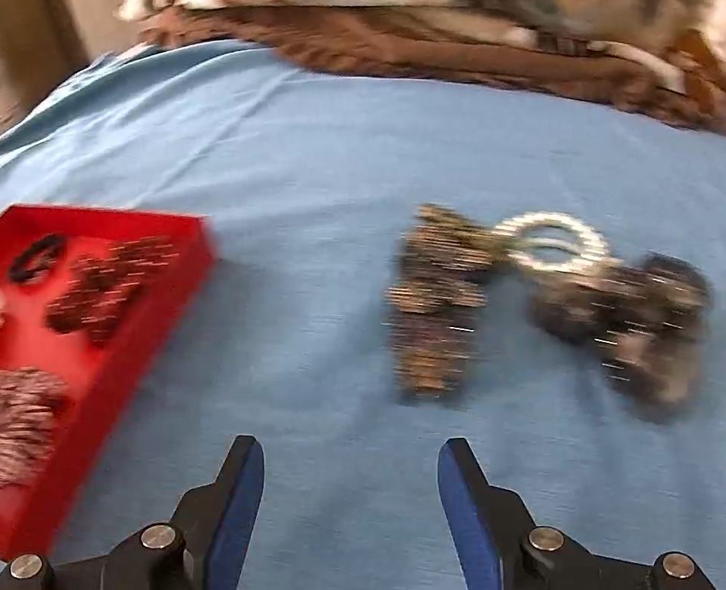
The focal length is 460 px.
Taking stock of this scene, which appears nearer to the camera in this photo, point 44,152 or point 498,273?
point 498,273

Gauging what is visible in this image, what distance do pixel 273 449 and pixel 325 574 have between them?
6.6 cm

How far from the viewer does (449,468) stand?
10.6 centimetres

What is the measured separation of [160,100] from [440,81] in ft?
1.128

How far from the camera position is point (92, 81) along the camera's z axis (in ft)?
1.784

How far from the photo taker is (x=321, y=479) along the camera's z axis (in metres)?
0.196

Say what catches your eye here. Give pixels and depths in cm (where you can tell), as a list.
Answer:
- pearl ring [557,241]
- beaded clip [433,305]: 20.6 cm
- tray [109,403]: 21.3 cm

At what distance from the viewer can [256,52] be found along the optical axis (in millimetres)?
529

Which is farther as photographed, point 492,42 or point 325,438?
point 492,42

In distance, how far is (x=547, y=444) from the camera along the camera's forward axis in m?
0.197

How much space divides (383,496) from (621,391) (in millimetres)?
134

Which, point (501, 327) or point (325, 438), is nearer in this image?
point (325, 438)

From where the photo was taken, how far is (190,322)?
269 millimetres

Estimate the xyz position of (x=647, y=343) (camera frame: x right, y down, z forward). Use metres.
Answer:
(0.135, 0.021, 0.188)

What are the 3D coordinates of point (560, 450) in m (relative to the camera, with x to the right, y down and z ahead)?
(0.094, 0.071, 0.194)

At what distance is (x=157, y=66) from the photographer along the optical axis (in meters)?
0.544

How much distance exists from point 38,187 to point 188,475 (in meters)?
0.408

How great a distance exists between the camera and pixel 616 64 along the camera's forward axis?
398 millimetres
